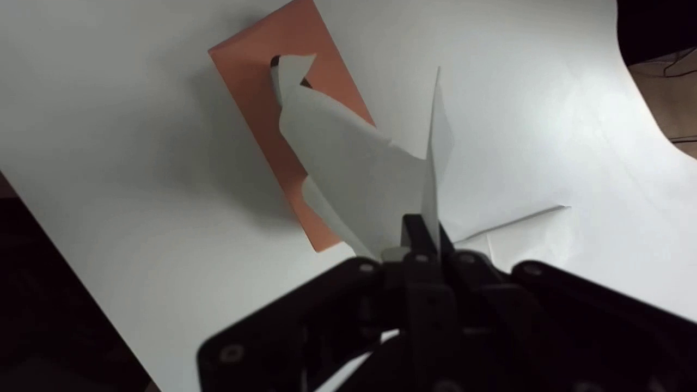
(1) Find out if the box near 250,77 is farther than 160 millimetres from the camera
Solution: Yes.
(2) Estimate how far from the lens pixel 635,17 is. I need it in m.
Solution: 0.644
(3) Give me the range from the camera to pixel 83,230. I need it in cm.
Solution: 57.1
